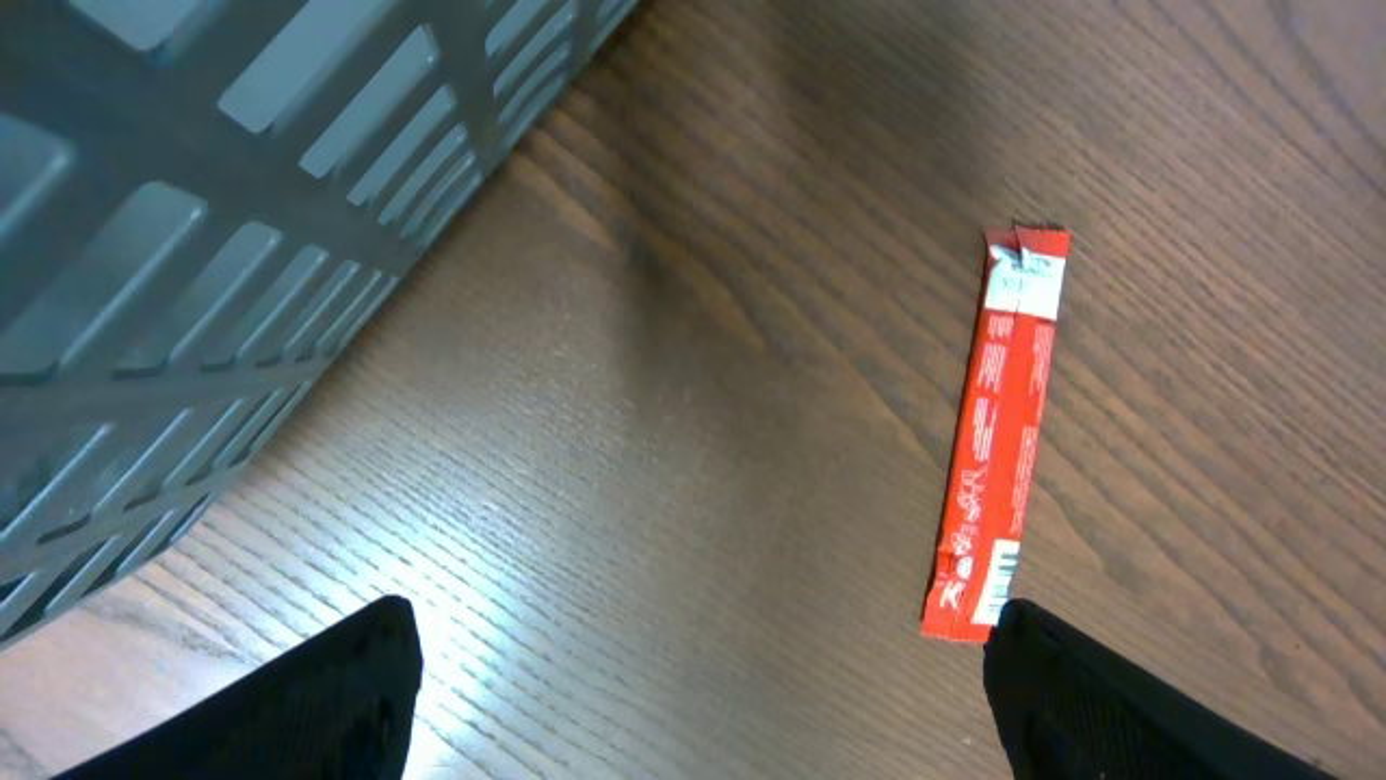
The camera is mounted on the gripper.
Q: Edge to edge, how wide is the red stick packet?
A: ~1.1 inches.
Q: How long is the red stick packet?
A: ~6.1 inches.
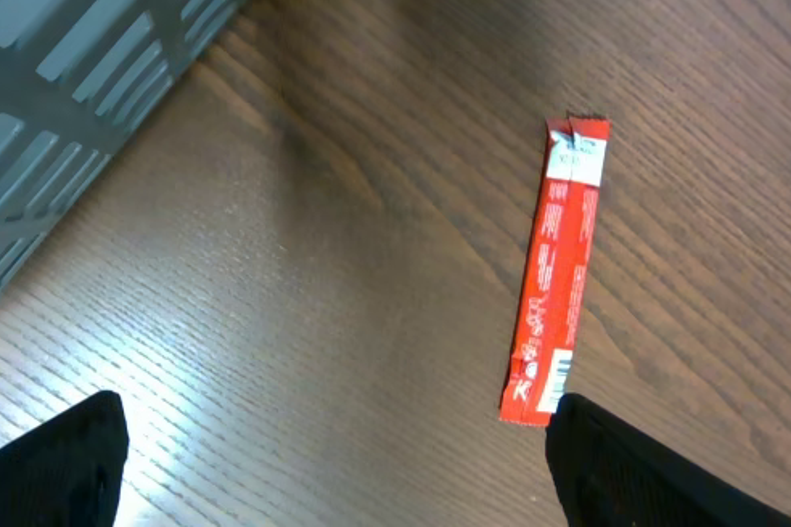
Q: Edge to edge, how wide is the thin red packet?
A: ~1.1 inches.
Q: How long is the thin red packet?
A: ~6.2 inches.
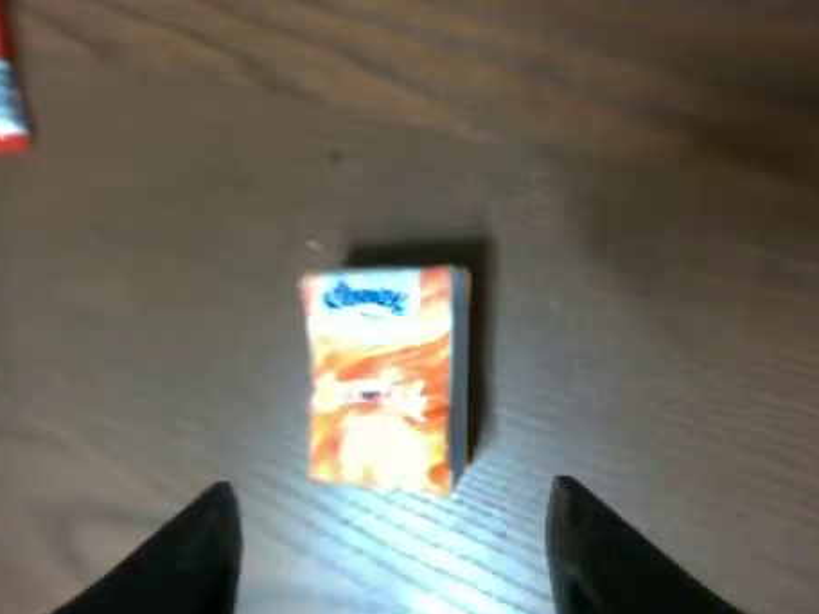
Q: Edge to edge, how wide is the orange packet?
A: ~2.0 inches.
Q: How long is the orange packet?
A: ~2.9 inches.
